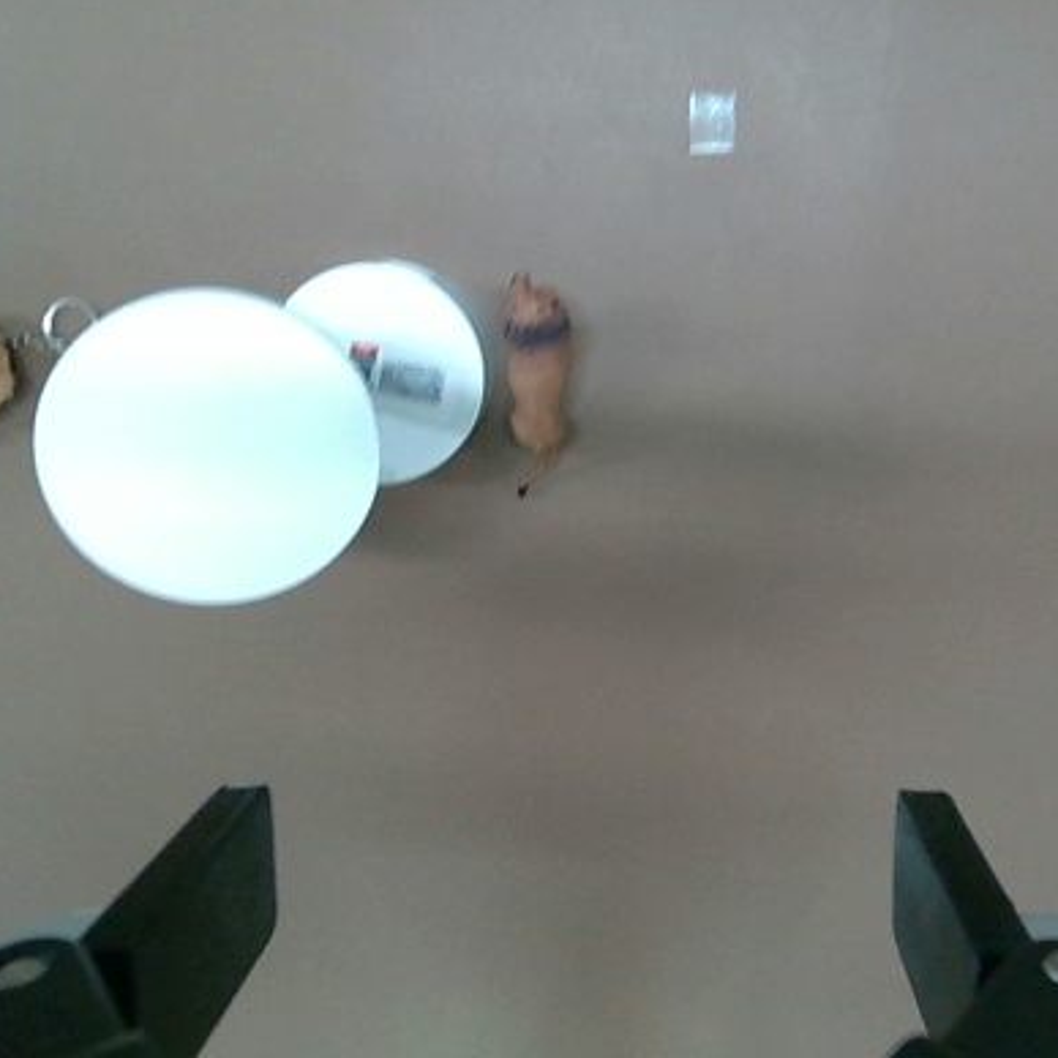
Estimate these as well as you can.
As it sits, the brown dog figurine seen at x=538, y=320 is 7.2 centimeters tall.
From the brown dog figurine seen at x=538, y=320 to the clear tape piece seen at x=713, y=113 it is 15.4 centimeters.
